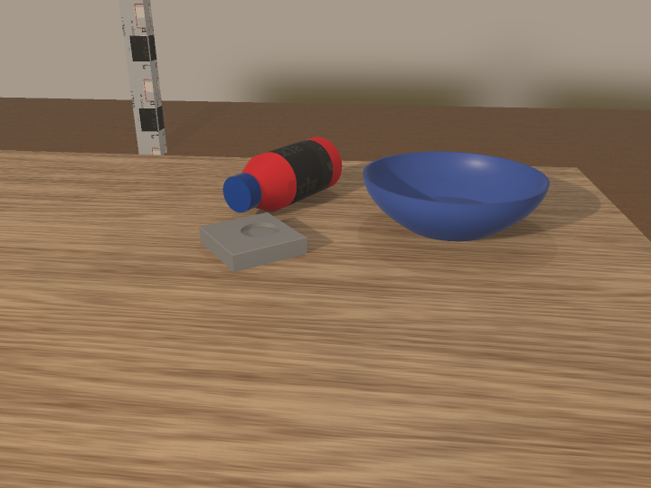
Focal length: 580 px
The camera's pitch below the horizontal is 23°.
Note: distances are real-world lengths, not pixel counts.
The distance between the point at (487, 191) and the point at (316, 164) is 14.9 cm.
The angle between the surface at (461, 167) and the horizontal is 62°.
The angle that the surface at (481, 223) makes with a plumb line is 35°.
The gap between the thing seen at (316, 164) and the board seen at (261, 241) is 0.9 cm.
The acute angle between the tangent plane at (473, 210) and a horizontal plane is 79°.
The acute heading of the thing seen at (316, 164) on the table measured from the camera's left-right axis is 55°.
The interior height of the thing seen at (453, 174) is 3.4 cm.
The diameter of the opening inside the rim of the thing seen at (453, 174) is 13.8 cm.
